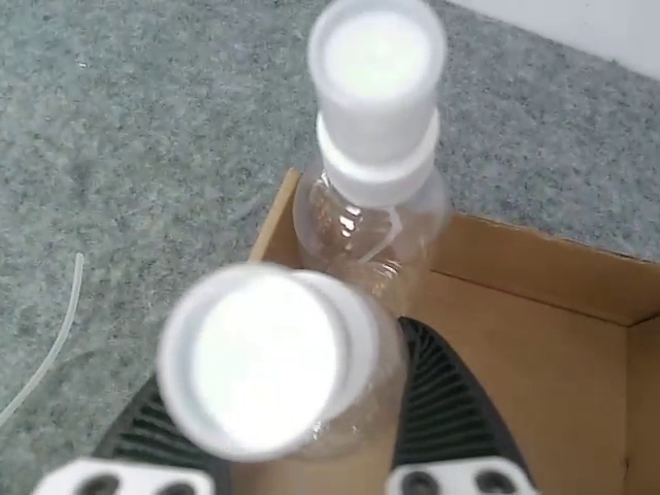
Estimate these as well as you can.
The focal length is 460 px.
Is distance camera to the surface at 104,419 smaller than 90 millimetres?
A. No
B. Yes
A.
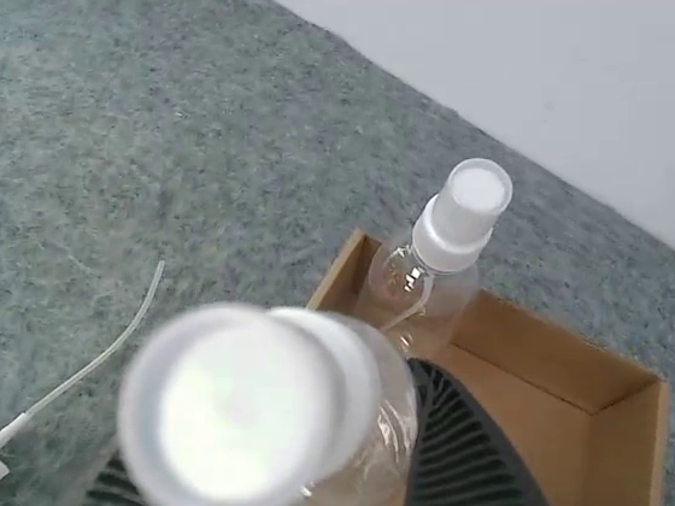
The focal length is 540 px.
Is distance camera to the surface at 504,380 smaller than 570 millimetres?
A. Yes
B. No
A.
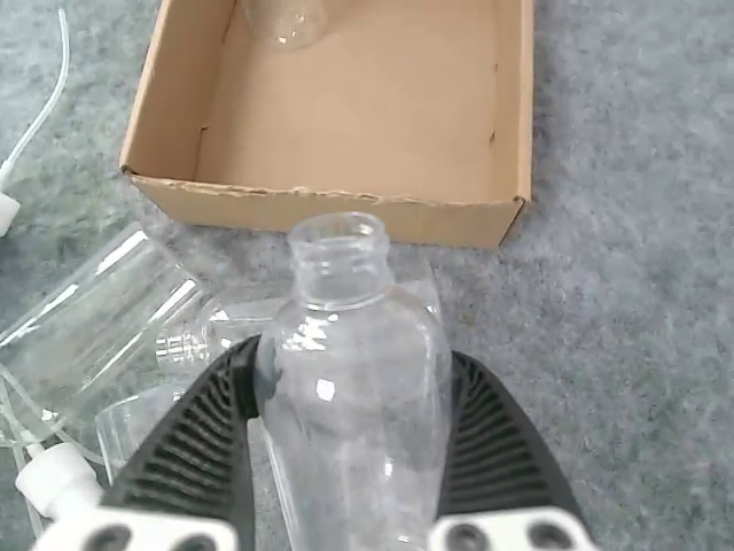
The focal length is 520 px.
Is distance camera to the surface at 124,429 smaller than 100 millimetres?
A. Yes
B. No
B.
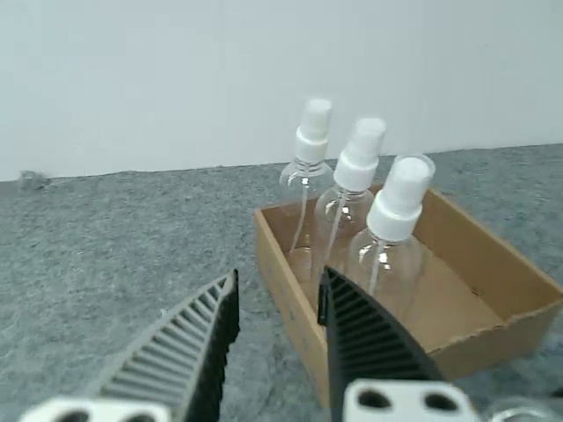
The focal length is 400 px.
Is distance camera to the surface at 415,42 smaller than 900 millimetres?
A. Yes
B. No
A.
